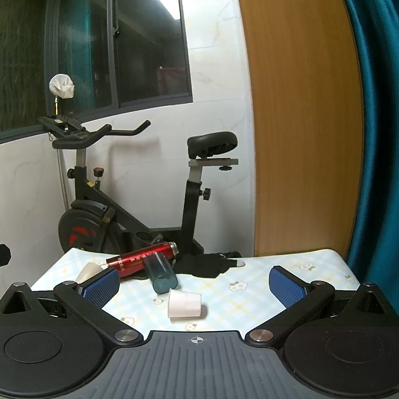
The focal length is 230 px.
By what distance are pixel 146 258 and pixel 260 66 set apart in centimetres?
56.2

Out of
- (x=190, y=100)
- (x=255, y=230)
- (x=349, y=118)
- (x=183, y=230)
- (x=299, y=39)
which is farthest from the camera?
(x=190, y=100)

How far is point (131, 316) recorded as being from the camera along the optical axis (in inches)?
17.33

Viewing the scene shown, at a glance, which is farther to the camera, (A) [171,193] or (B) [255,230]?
(A) [171,193]

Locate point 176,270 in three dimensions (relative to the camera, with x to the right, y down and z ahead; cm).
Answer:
(-6.4, 19.2, 59.3)

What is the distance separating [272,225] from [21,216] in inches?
47.46

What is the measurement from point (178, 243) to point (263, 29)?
904 millimetres

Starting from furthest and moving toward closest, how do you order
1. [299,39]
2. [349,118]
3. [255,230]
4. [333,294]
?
[255,230] → [349,118] → [299,39] → [333,294]

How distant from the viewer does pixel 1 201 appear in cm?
81.8

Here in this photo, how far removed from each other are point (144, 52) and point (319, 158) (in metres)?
1.168

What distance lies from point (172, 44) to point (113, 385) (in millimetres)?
1422

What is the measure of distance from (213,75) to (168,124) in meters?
0.352

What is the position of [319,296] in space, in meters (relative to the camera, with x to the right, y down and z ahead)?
(0.046, 0.036, 0.073)

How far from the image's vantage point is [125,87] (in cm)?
122.4

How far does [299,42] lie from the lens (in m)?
0.432

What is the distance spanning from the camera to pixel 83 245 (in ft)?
3.746

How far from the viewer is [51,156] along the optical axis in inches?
47.31

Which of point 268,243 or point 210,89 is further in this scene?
point 210,89

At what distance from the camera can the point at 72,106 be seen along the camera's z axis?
1.301 m

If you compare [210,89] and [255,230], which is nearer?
[255,230]

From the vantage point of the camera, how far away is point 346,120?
1.575ft

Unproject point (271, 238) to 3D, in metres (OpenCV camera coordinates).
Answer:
(0.209, 0.112, 0.630)

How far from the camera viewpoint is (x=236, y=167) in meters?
1.182
